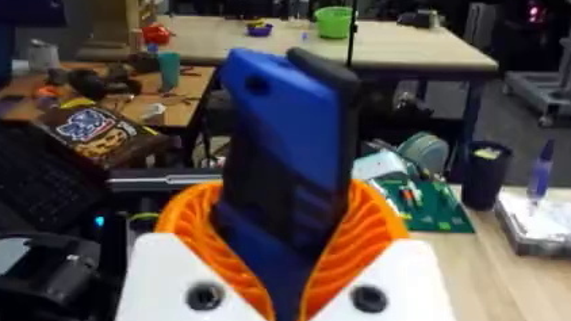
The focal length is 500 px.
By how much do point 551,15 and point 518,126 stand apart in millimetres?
1541

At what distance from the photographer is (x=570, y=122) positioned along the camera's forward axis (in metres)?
3.74

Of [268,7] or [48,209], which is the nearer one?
[48,209]

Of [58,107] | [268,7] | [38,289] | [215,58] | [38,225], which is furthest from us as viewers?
[268,7]

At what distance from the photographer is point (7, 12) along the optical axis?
5.625ft

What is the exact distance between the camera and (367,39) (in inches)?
102.27

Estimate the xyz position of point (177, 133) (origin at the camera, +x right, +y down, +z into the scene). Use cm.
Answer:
(-30.6, -7.7, 139.9)

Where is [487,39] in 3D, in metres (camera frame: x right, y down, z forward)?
(1.981, -1.183, 4.923)

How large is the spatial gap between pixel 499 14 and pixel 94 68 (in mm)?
4197

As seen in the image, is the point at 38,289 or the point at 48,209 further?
the point at 48,209

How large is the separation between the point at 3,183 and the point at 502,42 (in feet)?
15.79

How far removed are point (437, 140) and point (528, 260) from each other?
490mm

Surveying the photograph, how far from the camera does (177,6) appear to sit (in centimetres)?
417.6

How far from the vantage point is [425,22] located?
9.665ft

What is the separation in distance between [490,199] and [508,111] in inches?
133.76

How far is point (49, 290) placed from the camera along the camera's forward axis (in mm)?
343

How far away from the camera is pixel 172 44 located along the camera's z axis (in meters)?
2.32

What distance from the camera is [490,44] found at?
4897 millimetres

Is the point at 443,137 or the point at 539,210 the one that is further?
the point at 443,137

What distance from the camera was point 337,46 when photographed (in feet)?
7.87

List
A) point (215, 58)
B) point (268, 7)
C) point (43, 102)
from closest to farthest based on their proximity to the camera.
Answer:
point (43, 102) → point (215, 58) → point (268, 7)

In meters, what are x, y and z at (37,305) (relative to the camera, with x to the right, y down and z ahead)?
(-0.174, 0.102, 0.341)

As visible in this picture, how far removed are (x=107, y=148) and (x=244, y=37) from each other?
1740mm
